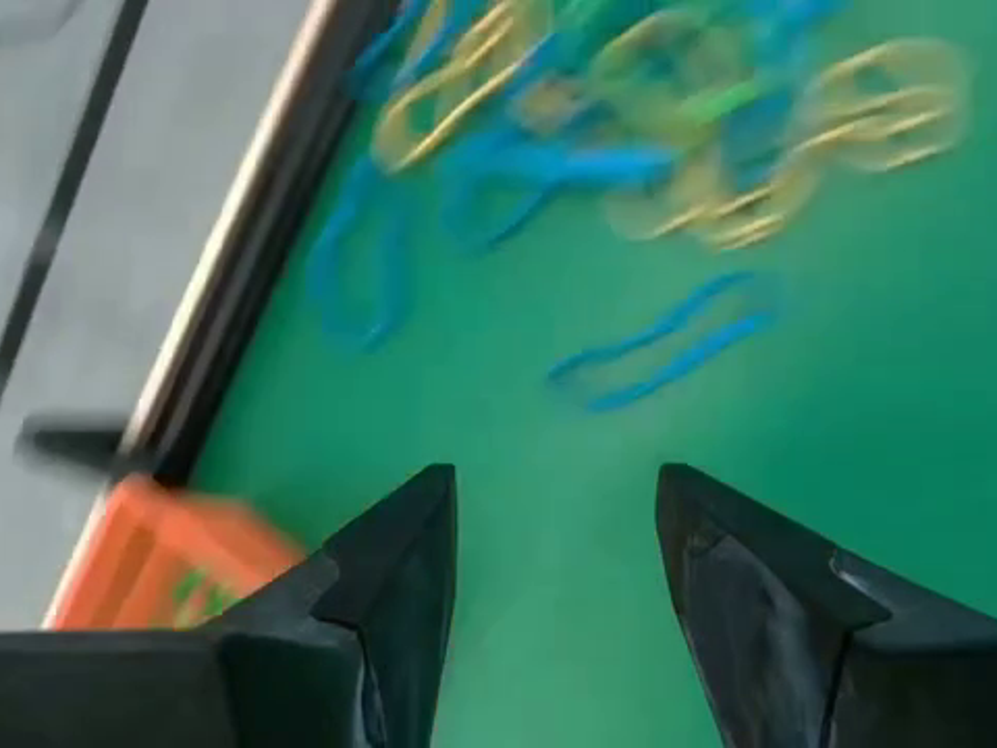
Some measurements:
Where is the orange basket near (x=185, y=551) left-right relative to the gripper fingers, and how far? Reply in plain English.
Answer:
Maybe 11.8 cm to the left.
From the fingertips, how far forward (along the gripper axis) is the orange basket? Reply in plain English.
Answer:
Approx. 10.3 cm.
How far is the orange basket from the tool's pointing line, up or down, in the wrist camera image? Reply in plain English.
Answer:
8.1 cm down relative to the gripper axis.
